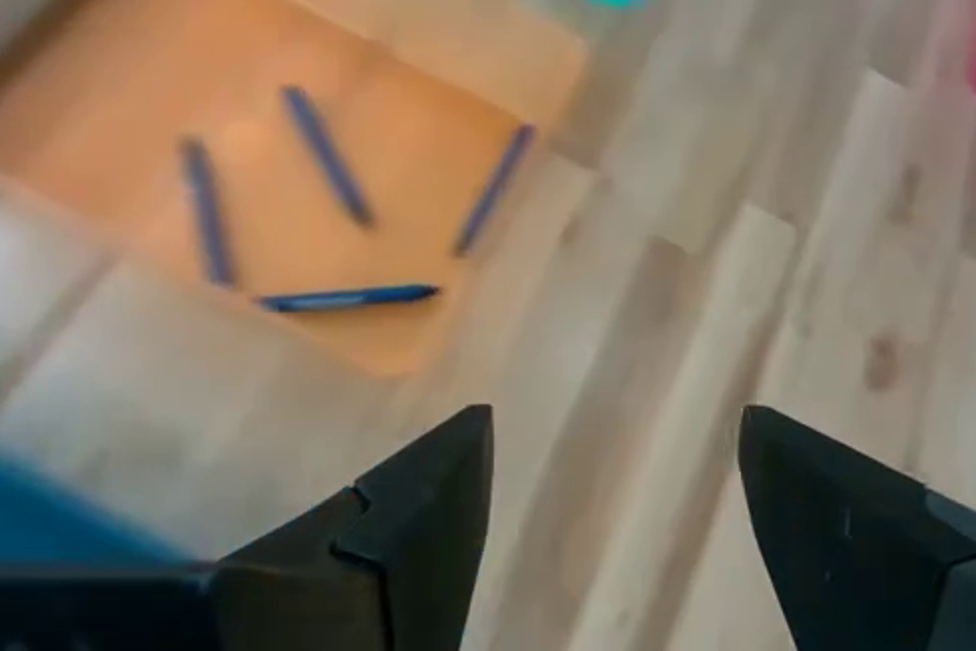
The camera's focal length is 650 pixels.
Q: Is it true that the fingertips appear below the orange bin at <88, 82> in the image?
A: Yes.
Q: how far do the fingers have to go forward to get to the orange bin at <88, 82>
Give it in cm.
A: Approximately 24.6 cm.
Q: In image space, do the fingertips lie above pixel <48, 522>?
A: Yes.
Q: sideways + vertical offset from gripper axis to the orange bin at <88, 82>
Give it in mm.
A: Move the gripper 253 mm left and 61 mm up.
